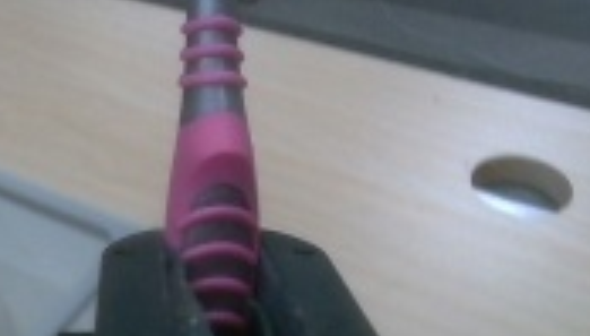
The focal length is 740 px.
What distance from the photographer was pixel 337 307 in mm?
83

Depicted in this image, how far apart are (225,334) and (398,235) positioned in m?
0.303

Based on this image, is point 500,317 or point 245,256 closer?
point 245,256

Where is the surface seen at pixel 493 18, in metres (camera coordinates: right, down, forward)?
(0.441, -0.338, 1.874)

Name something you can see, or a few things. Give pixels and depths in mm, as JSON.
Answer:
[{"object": "pink toothbrush", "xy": [218, 195], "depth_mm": 93}]

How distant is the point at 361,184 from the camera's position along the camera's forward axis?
0.419 metres

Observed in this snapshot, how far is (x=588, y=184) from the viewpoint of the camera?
427 mm

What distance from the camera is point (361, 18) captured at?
186.5 centimetres

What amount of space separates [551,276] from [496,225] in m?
0.038

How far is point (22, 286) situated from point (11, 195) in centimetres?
4.9

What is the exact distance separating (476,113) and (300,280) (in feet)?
1.316

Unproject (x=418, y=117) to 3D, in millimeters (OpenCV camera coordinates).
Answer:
(70, -29, 468)

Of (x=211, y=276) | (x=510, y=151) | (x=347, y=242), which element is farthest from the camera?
(x=510, y=151)

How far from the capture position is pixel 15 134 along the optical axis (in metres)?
0.441

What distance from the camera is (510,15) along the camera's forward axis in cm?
188.5

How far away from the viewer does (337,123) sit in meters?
0.461

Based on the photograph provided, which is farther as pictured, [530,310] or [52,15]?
[52,15]

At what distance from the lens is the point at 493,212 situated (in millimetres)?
406
